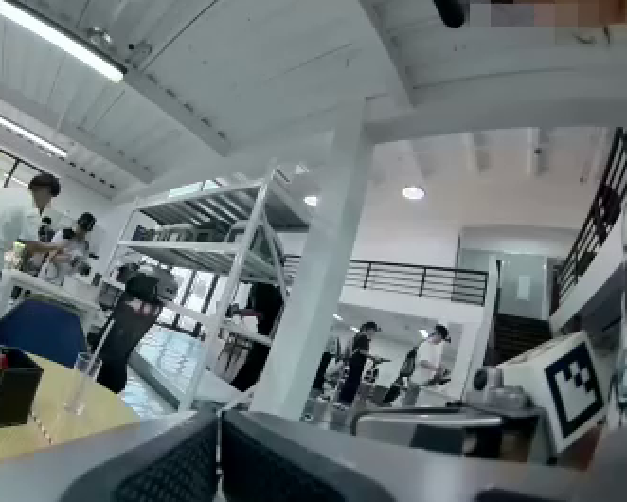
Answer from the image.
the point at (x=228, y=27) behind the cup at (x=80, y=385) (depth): 1.28 m.
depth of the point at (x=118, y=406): 0.58 m.
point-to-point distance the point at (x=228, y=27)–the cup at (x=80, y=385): 2.32 m.
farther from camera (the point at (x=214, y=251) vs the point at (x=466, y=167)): The point at (x=466, y=167).
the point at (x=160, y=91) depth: 2.30 m.
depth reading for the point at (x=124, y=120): 2.87 m.
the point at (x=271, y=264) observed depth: 1.75 m.
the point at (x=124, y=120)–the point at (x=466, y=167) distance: 5.76 m.
